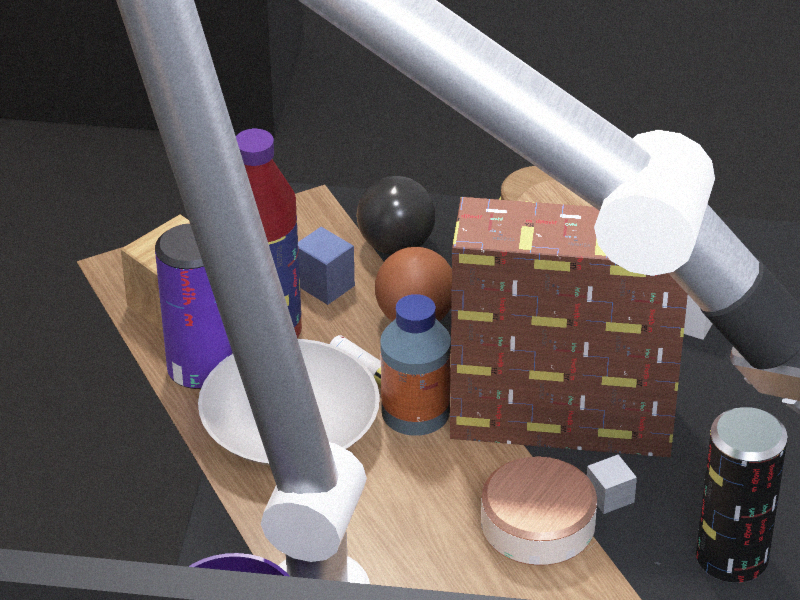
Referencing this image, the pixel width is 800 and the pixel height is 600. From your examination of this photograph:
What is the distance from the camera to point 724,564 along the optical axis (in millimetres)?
1606

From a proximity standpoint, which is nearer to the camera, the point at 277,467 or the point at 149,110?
the point at 277,467

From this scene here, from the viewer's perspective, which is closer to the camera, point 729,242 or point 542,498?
point 729,242

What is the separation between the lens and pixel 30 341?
9.518ft

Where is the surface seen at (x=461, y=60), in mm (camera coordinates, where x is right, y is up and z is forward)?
(33, 130, 1211)

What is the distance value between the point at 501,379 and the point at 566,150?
0.485 metres

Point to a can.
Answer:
(740, 494)

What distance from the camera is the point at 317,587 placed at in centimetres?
105.2

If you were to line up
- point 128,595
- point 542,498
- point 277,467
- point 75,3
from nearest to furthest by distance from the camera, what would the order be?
1. point 128,595
2. point 277,467
3. point 542,498
4. point 75,3

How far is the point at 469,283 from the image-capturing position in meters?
1.625

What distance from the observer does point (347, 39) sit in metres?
3.413

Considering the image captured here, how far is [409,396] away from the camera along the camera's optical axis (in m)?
1.709

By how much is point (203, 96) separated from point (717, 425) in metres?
0.469

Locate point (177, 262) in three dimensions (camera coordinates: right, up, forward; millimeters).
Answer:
(-169, 28, 1690)

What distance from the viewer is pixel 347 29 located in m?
1.218

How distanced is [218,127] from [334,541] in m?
0.323

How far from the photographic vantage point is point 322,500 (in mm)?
1485

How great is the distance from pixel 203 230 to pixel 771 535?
506 millimetres
